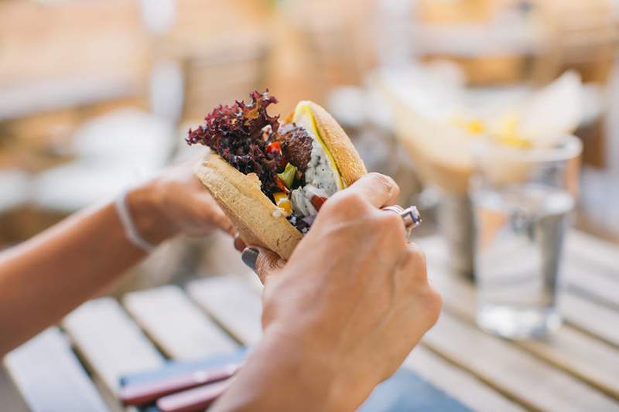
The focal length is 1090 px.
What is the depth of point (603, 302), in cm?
93.2
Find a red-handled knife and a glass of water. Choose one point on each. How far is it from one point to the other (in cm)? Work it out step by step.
Red-handled knife: at (173, 385), depth ~ 79.0 cm
Glass of water: at (521, 233), depth ~ 87.3 cm
Gap across the image ~ 29.0 cm
Depth gap = 87.3 - 79.0 = 8.3 cm
Distance = sqrt(gap across the image**2 + depth gap**2) = sqrt(29.0**2 + 8.3**2) = 30.2 cm
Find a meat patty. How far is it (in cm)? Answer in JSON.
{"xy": [295, 145], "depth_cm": 66.7}
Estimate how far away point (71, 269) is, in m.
0.853
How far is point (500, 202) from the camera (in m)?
0.877
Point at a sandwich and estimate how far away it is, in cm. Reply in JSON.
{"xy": [275, 168], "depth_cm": 66.5}
